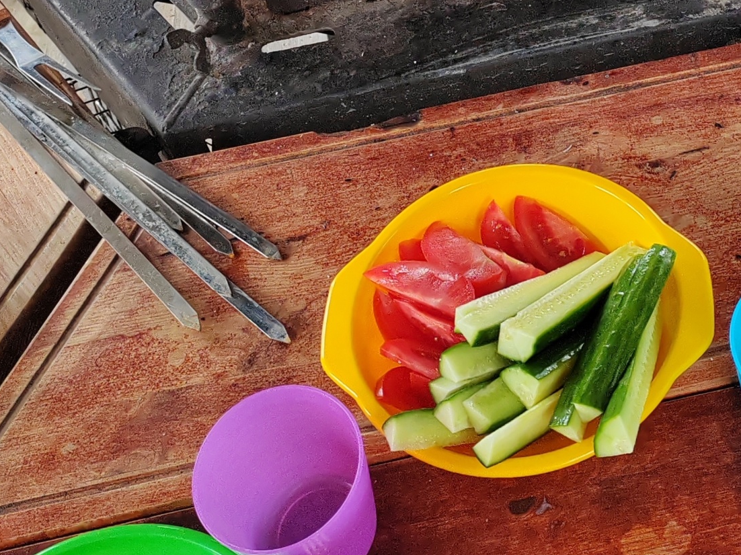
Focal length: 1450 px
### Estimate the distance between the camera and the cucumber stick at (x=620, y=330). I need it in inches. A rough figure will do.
Around 28 inches.

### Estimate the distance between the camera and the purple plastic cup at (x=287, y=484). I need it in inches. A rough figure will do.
Around 29 inches.

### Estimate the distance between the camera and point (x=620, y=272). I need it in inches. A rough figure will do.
Around 29 inches.

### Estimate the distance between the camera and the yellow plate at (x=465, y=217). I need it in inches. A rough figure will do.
Around 31 inches.

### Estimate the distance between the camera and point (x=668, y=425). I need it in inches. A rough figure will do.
Around 30 inches.

